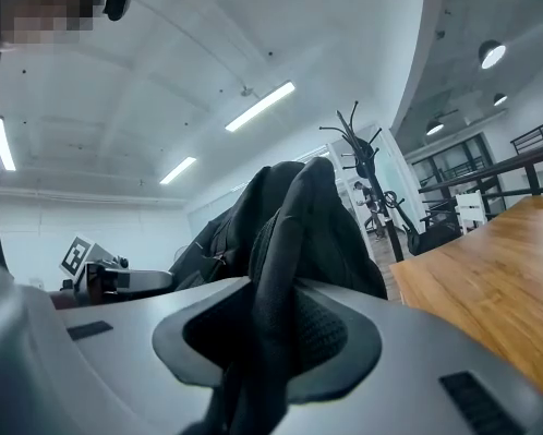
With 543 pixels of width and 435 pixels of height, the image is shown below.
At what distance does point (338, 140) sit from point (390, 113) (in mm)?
1000

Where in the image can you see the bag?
(301, 222)

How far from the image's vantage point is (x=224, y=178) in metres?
3.980

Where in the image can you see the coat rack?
[358, 159]

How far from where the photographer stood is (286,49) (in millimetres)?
1813

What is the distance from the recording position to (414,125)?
3.522 m

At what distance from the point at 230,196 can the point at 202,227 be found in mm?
1372

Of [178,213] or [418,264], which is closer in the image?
[418,264]

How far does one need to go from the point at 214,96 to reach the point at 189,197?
10.348ft

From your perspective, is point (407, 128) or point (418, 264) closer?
point (418, 264)

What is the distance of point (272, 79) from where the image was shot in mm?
2323

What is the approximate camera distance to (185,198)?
15.417ft

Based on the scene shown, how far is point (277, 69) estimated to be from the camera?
7.067 ft

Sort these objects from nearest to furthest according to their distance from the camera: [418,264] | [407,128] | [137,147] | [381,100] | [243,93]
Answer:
[418,264] < [243,93] < [381,100] < [137,147] < [407,128]

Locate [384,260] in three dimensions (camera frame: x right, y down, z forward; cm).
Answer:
(209.5, 83.4, 271.9)

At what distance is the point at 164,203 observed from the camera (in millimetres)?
4250

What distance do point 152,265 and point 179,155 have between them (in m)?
2.913

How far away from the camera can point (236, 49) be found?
1676 mm

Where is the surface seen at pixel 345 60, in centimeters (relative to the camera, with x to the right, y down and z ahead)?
(129.3, -268.0, 196.4)
